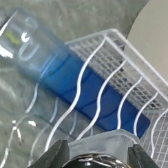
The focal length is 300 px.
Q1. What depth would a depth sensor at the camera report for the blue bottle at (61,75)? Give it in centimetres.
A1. About 39.8 cm

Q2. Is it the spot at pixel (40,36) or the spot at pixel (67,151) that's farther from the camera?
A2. The spot at pixel (40,36)

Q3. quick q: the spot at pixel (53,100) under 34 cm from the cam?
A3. No

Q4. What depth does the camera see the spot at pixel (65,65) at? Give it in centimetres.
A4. About 39.8 cm

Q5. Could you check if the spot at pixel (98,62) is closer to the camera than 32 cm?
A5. No

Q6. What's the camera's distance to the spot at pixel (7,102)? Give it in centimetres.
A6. About 42.7 cm

